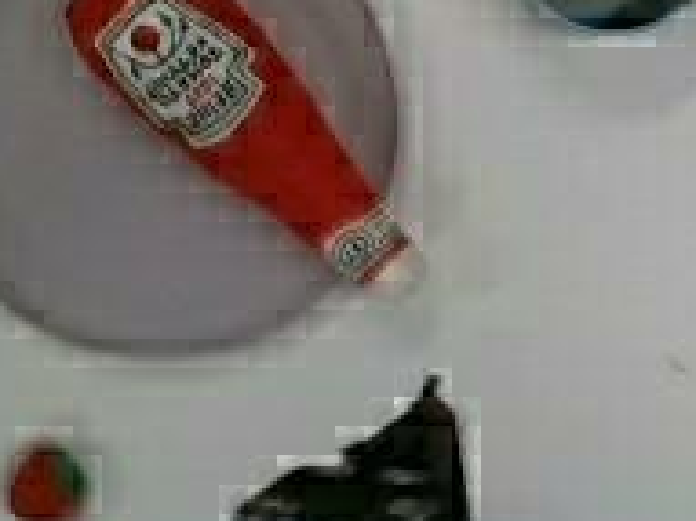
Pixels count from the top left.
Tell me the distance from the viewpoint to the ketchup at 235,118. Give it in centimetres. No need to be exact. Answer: about 54 cm
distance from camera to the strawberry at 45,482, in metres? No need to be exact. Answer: about 0.59 m
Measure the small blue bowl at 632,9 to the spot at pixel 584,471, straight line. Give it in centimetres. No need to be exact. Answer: about 24 cm
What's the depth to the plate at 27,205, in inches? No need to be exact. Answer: about 23 in
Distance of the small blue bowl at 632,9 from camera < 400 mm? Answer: no
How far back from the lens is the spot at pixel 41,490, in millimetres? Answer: about 589 mm
